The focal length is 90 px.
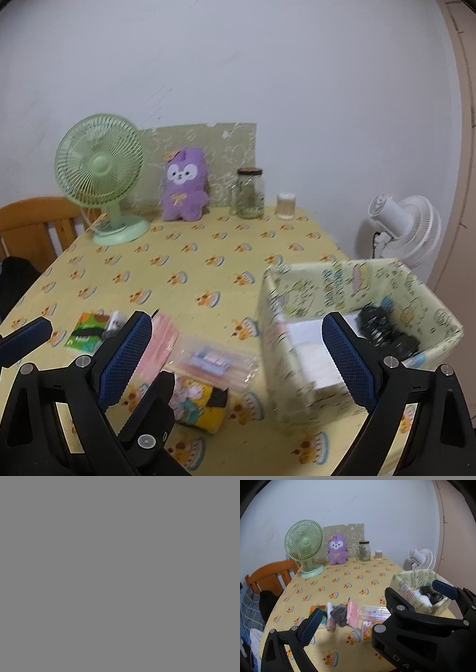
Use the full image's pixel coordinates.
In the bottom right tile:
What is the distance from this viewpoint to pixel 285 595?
1.109ft

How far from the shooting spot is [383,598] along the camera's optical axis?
12.29 inches

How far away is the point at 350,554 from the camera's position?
718 millimetres

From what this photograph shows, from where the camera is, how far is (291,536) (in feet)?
0.970

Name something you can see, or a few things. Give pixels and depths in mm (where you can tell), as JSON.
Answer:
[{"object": "pink packet", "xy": [352, 613], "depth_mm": 232}, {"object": "patterned fabric storage box", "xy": [405, 582]}, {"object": "clear plastic pouch", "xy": [374, 613]}]

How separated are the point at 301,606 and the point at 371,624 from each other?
262 millimetres

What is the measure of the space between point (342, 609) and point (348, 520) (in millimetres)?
644

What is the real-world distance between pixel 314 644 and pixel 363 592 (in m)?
0.249

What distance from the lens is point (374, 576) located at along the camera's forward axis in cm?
44.3

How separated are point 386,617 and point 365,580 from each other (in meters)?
0.224

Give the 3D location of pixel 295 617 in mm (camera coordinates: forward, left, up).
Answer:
(241, 221, -117)

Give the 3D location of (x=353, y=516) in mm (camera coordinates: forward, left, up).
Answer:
(553, 40, 514)

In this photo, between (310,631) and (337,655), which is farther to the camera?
(337,655)

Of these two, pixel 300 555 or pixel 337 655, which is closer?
pixel 337 655

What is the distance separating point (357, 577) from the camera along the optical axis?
44.9 cm

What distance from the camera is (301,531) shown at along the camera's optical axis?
32.0cm

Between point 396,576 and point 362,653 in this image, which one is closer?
point 362,653

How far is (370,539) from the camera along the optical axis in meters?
0.682
